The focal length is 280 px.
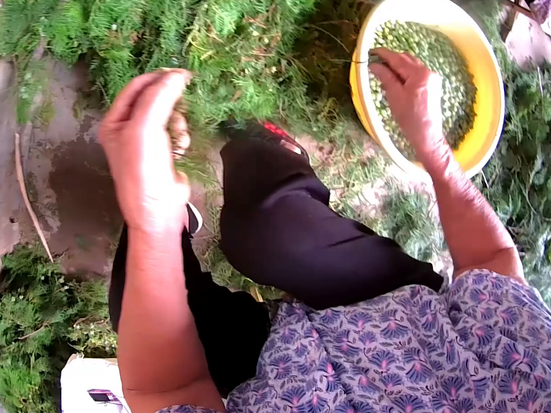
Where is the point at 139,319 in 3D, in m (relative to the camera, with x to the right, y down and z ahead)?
(-0.116, 0.098, 0.202)

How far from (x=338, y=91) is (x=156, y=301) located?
0.599 metres

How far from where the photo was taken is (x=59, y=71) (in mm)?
523

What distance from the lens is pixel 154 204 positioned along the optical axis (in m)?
0.182

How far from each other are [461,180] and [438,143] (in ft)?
0.182

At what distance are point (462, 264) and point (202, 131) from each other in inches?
21.56

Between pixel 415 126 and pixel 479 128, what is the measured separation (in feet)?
1.775

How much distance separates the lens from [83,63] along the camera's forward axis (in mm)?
517

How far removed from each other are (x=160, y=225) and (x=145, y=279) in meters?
0.048

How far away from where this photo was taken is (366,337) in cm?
22.1

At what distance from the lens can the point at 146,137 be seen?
0.166 meters

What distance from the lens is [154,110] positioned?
6.56 inches

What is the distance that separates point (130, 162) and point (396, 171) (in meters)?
0.702

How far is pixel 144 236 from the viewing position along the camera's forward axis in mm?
184

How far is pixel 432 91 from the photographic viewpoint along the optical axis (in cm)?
23.8

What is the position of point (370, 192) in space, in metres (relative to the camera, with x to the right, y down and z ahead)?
(0.260, -0.039, 0.722)

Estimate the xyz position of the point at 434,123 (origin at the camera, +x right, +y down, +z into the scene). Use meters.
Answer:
(0.173, -0.088, 0.252)

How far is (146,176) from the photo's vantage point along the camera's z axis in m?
0.173
